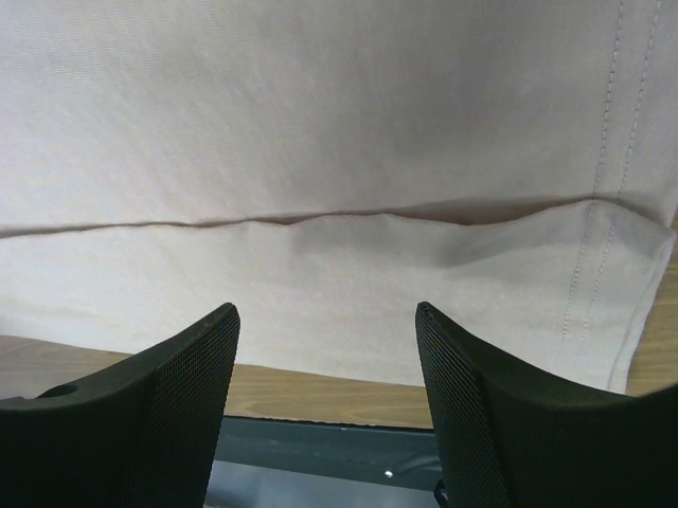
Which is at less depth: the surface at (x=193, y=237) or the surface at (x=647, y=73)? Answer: surface at (x=647, y=73)
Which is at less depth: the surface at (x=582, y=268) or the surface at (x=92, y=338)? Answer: surface at (x=582, y=268)
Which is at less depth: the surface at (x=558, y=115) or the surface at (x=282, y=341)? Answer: surface at (x=558, y=115)
